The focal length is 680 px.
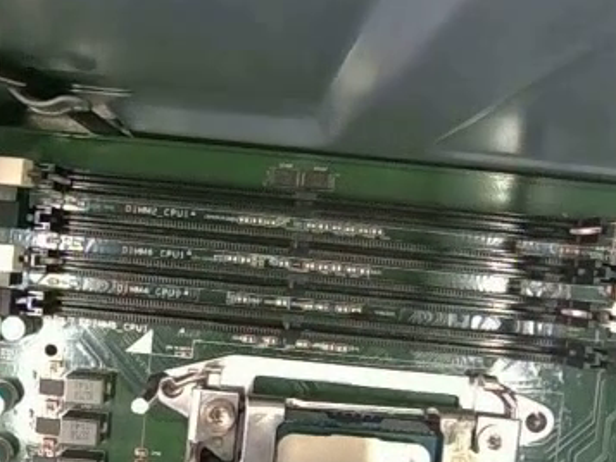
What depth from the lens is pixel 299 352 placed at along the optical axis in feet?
0.580

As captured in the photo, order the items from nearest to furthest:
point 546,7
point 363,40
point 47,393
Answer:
point 546,7 < point 363,40 < point 47,393

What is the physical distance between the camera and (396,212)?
7.11 inches

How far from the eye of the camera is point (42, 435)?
0.170 meters

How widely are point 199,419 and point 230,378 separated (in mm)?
13

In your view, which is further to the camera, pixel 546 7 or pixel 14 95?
pixel 14 95

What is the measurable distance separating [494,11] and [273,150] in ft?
0.323

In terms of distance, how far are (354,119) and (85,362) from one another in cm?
9.2

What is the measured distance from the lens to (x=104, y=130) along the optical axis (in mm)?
175

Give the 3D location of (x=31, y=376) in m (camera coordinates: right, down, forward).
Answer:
(-0.072, 0.038, 0.170)

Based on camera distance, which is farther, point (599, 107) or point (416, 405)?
point (416, 405)

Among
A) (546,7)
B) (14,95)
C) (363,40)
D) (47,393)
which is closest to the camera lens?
(546,7)

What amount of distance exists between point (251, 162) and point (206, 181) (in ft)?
0.041

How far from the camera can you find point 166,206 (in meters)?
0.174

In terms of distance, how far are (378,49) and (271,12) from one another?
18mm

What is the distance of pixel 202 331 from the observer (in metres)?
0.175

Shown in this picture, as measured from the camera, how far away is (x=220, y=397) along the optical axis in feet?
0.560

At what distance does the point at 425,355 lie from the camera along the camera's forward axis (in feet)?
0.590

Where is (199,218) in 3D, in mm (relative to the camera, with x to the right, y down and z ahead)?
(-28, -3, 175)

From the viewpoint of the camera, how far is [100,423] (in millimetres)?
166

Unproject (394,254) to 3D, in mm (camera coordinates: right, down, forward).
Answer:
(22, 6, 180)

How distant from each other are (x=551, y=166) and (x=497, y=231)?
0.021 meters

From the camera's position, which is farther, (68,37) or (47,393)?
(47,393)
